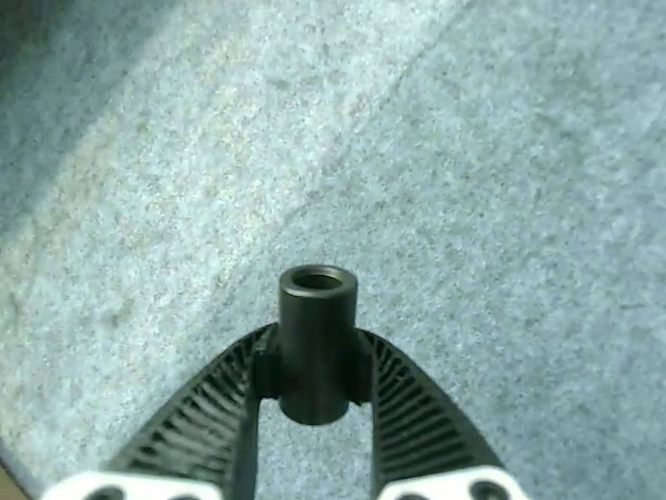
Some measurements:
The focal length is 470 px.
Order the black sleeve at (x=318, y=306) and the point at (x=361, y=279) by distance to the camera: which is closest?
black sleeve at (x=318, y=306)

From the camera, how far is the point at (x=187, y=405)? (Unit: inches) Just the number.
3.7

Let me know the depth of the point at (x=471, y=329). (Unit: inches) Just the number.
6.3

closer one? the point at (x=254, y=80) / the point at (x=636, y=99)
point at (x=636, y=99)

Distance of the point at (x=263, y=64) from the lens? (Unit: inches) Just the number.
8.5

